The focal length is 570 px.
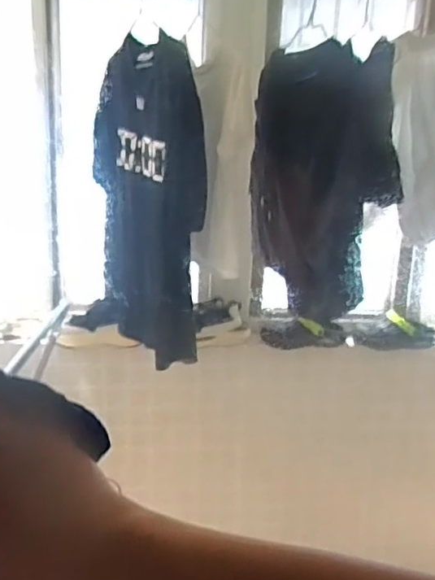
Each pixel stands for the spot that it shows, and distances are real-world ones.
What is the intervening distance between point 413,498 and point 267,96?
1.517m

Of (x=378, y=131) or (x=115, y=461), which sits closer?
(x=378, y=131)

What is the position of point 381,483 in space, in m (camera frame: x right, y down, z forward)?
(0.595, 0.700, 2.075)

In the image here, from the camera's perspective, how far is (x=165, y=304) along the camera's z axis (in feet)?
4.314

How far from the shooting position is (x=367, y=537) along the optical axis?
208.5 centimetres

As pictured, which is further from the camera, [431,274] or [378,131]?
[431,274]

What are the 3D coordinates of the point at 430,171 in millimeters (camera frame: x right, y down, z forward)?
(483, -269, 1272)

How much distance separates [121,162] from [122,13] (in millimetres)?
629

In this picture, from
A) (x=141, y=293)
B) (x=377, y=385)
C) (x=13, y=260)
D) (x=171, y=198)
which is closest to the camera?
(x=171, y=198)

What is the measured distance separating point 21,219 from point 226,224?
31.26 inches

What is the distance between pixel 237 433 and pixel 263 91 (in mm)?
1142

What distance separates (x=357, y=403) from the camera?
2.001 meters

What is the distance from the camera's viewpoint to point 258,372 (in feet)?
6.312

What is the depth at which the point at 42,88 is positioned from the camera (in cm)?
165.2

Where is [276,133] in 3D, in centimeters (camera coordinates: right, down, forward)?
(14.4, -38.3, 138.0)

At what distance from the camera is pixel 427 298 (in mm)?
1899

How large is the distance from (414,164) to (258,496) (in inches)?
50.15

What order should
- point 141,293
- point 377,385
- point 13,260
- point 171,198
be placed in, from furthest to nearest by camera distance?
1. point 377,385
2. point 13,260
3. point 141,293
4. point 171,198

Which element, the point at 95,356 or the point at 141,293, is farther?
the point at 95,356

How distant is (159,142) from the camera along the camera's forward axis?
1.265 m

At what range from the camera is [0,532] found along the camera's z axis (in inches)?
12.00

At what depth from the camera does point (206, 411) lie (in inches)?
77.09

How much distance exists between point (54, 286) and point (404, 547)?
61.29 inches
